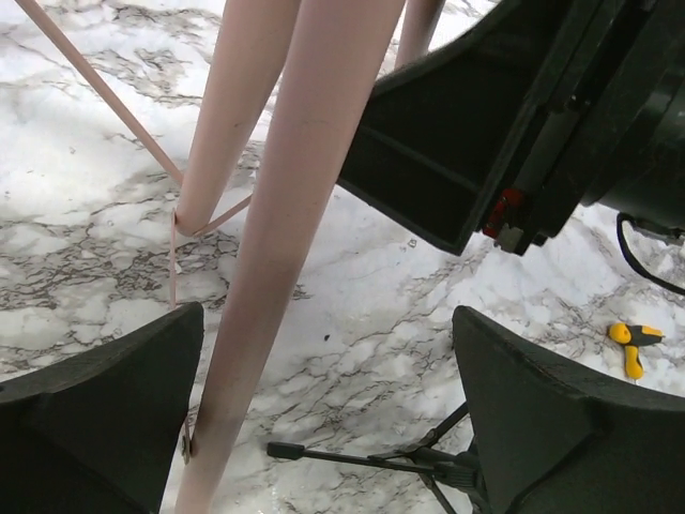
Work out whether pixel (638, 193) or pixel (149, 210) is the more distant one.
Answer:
pixel (149, 210)
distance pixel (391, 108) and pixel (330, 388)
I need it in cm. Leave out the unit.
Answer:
20.9
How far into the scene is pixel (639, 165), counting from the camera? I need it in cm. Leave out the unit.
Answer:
12.1
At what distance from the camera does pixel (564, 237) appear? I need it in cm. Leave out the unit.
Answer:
43.5
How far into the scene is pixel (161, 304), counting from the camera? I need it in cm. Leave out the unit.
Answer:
25.7
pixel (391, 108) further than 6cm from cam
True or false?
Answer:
true
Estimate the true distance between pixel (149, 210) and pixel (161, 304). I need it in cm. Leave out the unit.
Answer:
6.1
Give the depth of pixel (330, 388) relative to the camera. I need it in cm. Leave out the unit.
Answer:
29.1
